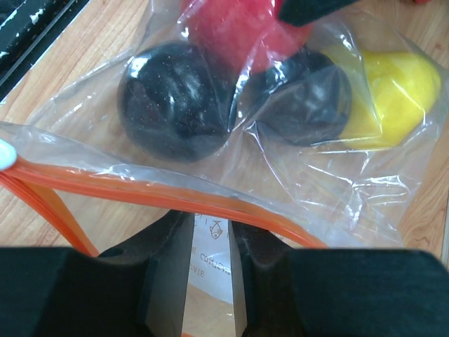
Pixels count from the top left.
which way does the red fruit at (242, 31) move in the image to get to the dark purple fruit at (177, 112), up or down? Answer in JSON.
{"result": "down"}
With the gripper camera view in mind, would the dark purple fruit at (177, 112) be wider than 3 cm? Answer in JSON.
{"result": true}
